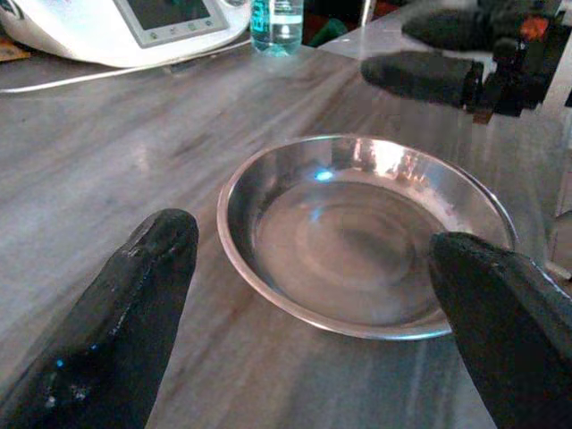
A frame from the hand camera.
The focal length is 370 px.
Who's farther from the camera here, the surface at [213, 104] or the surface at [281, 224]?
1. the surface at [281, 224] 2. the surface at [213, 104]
2. the surface at [213, 104]

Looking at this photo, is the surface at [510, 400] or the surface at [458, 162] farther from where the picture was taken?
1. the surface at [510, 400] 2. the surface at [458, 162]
2. the surface at [458, 162]

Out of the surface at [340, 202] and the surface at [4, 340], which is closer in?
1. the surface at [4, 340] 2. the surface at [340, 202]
1. the surface at [4, 340]

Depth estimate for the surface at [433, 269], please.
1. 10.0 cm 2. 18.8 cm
1. 10.0 cm

